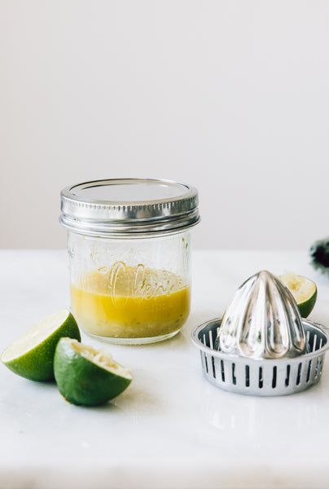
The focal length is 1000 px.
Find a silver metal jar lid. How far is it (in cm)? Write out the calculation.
Pixel: (128, 206)
Opposite edges: (61, 208), (196, 204)
Size in the image = √((196 - 61)² + (208 - 204)²) = 135 px
Physical size ≈ 8.8 cm
Distance from the camera = focal length · physical size / size in the image = 1000 · 8.8 / 135 = 65.2 cm
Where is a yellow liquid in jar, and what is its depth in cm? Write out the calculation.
Pixel: (130, 302)
Opposite edges: (71, 301), (189, 303)
Size in the image = √((189 - 71)² + (303 - 301)²) = 118 px
Physical size ≈ 7.8 cm
Distance from the camera = focal length · physical size / size in the image = 1000 · 7.8 / 118 = 66.1 cm
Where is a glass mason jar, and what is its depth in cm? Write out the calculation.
Pixel: (130, 257)
Opposite edges: (127, 178), (132, 343)
Size in the image = √((132 - 127)² + (343 - 178)²) = 165 px
Physical size ≈ 11.0 cm
Distance from the camera = focal length · physical size / size in the image = 1000 · 11.0 / 165 = 66.7 cm
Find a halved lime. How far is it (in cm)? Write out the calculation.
Pixel: (88, 373)
Opposite edges: (54, 357), (123, 390)
Size in the image = √((123 - 54)² + (390 - 357)²) = 76 px
Physical size ≈ 4.3 cm
Distance from the camera = focal length · physical size / size in the image = 1000 · 4.3 / 76 = 56.6 cm
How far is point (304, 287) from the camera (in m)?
0.715
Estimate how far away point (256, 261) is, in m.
0.867
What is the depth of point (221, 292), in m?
0.783
